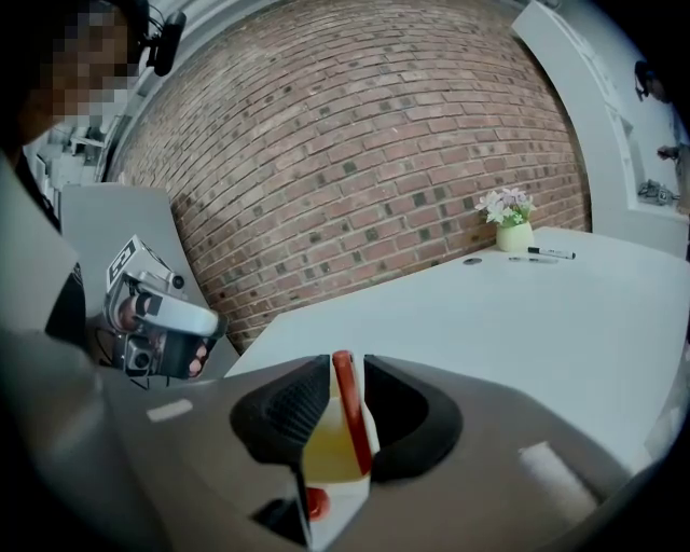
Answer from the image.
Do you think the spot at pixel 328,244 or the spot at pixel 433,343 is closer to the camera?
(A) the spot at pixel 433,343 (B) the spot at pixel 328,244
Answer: (A)
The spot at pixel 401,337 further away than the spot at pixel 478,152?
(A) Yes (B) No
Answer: (B)
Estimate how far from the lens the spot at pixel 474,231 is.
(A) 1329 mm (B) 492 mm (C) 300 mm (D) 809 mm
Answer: (B)
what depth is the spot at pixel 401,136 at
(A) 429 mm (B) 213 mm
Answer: (A)
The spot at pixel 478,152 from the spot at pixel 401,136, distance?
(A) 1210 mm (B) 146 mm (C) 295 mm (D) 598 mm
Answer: (C)
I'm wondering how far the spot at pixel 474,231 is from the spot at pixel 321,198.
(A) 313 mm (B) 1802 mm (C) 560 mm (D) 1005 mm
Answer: (C)
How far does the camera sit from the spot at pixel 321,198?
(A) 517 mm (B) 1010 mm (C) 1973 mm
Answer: (A)
